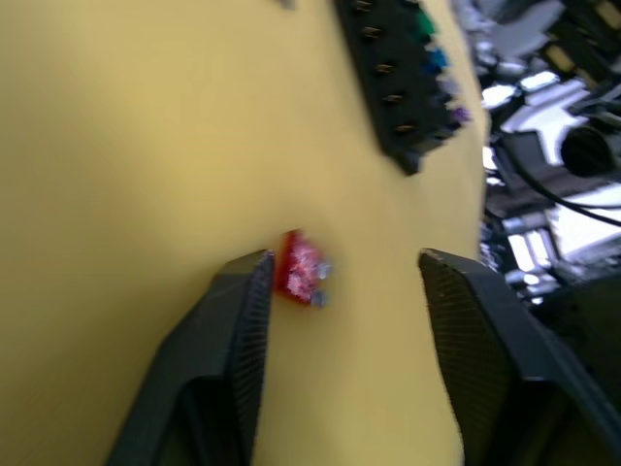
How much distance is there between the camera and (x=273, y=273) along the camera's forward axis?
9.6 centimetres

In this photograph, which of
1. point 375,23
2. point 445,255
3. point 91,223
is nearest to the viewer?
point 91,223

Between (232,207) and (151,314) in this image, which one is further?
(232,207)

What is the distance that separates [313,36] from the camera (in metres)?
0.160

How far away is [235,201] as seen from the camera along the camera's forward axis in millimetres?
96

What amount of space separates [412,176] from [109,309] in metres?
0.176

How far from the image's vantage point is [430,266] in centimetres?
9.2

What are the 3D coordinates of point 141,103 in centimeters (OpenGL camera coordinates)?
(-3.7, 2.8, -8.4)

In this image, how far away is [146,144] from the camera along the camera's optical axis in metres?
0.082

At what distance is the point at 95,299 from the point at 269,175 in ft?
0.188

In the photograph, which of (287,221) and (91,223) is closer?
(91,223)

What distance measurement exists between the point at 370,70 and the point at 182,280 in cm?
14.8

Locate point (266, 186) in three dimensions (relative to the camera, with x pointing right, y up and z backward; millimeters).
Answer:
(-12, 12, -106)

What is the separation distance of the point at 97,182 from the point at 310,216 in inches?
2.42

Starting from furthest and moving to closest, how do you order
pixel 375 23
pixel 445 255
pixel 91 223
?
pixel 375 23 → pixel 445 255 → pixel 91 223

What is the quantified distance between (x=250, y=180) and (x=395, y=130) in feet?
0.346

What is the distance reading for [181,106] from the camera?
0.303 feet

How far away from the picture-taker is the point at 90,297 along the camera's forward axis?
0.065 m

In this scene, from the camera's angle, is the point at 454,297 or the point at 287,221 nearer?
the point at 454,297

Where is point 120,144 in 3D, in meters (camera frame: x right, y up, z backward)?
(-0.039, 0.017, -0.077)

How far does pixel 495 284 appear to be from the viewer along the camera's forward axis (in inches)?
2.82

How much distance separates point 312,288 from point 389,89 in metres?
0.120

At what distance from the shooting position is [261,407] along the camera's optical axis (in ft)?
0.238
